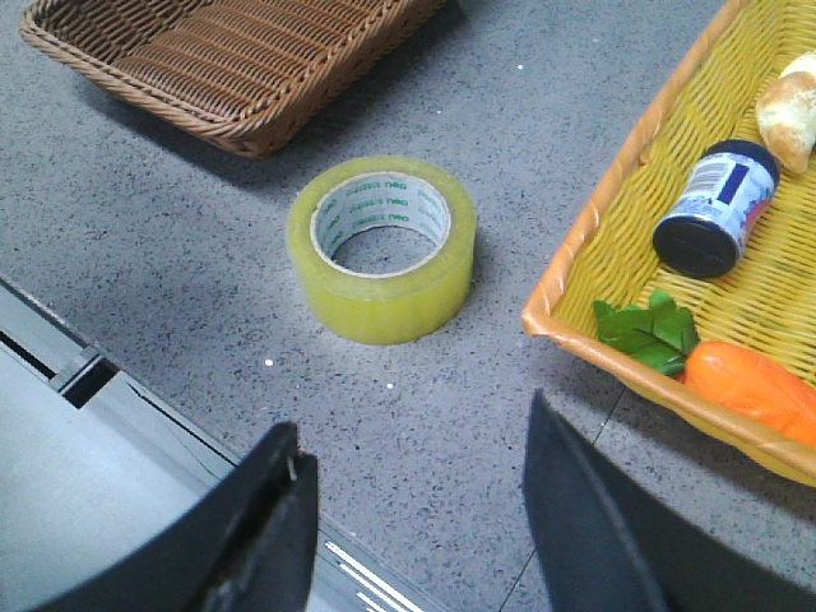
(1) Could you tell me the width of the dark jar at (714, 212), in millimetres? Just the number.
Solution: 42
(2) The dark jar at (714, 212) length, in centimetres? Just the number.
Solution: 8.8
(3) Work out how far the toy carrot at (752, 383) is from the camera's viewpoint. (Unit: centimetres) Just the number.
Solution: 29.4
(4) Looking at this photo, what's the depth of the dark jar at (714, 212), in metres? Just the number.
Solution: 0.343
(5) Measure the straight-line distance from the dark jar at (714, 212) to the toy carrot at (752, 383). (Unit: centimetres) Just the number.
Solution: 9.9
